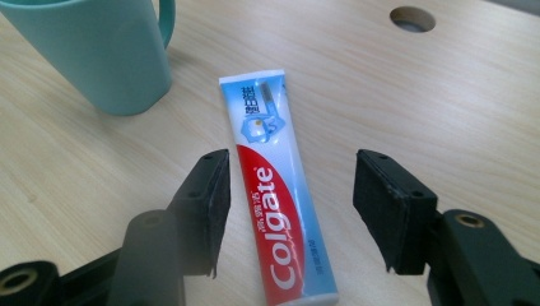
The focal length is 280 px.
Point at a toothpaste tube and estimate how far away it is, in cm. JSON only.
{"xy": [298, 282], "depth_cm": 13.2}
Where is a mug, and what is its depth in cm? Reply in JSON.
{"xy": [99, 38], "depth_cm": 16.7}
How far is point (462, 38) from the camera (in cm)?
28.3
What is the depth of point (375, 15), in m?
0.30
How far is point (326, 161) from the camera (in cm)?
20.8
